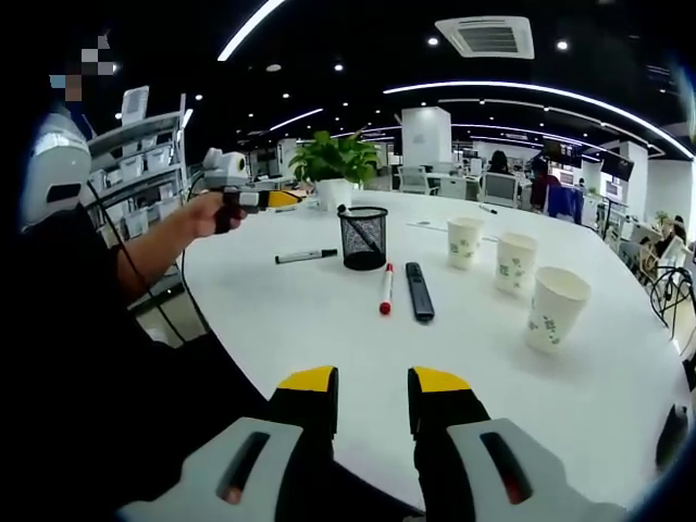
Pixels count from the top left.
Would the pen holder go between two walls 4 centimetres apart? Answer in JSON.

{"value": false}

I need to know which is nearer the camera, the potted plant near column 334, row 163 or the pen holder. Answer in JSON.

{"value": "pen holder"}

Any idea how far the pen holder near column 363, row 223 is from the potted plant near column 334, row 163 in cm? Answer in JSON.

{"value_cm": 51.5}

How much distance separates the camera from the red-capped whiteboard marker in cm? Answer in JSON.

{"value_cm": 28.7}

